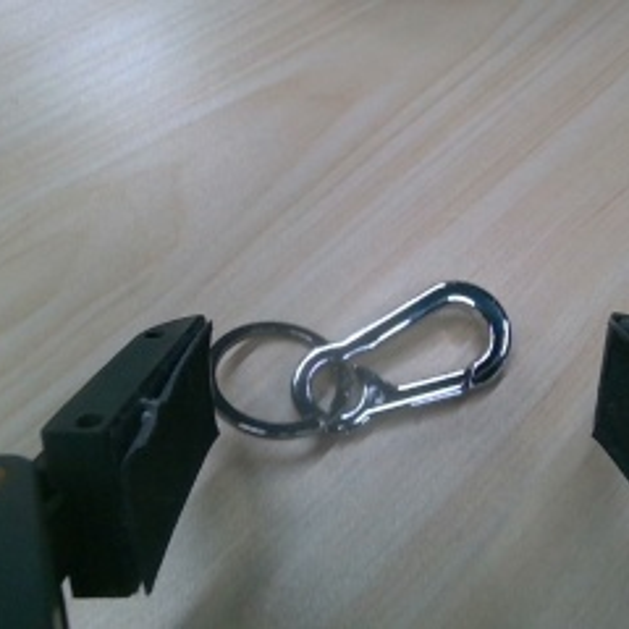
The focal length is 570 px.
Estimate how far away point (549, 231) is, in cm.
14.6
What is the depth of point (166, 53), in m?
0.174
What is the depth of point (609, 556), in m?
0.111
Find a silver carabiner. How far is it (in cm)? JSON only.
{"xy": [383, 397], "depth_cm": 12.4}
